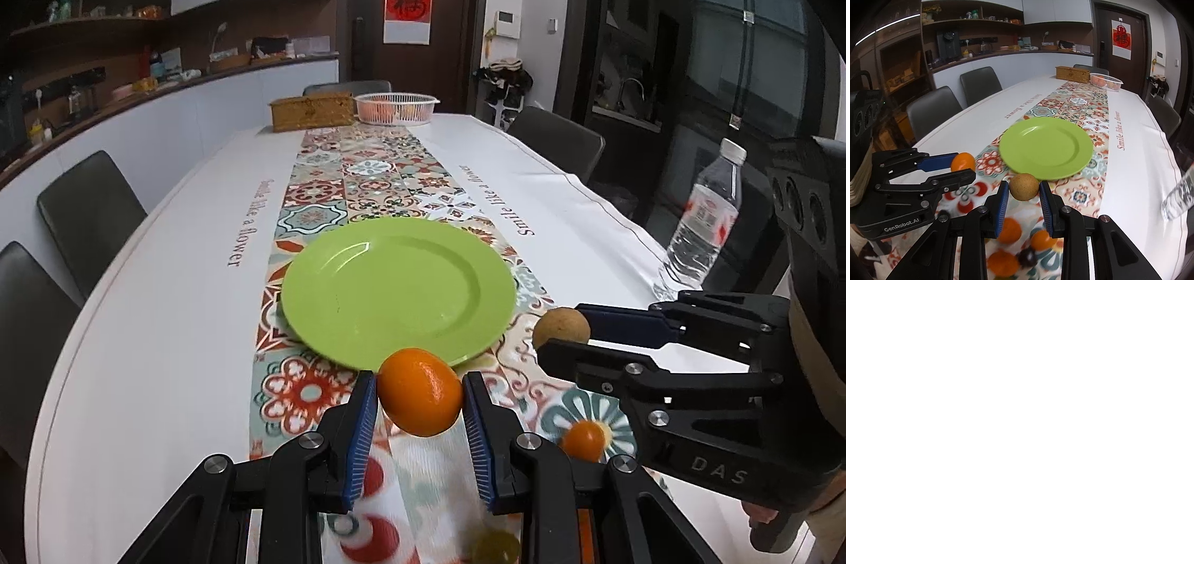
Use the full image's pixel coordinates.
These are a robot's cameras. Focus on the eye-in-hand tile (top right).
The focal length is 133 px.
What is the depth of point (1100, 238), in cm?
5.1
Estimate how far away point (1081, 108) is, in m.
0.47
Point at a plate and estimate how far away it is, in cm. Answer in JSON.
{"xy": [1045, 146], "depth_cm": 30.8}
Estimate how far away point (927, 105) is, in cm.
66.2
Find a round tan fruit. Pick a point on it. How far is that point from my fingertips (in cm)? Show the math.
Where the fingertips would meet: at (1025, 185), depth ≈ 12.9 cm
Round tan fruit: at (1023, 186), depth ≈ 10.8 cm
Forward = object depth - fingertip depth = 10.8 - 12.9 = -2.1 cm
Right of the fingertips ≈ -0.1 cm
Down from the fingertips ≈ -0.4 cm
Straight-line distance = sqrt(forward^2 + right^2 + down^2) = sqrt((-2.1)^2 + (-0.1)^2 + (-0.4)^2) = 2.1 cm
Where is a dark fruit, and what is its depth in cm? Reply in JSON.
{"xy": [1027, 257], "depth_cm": 12.5}
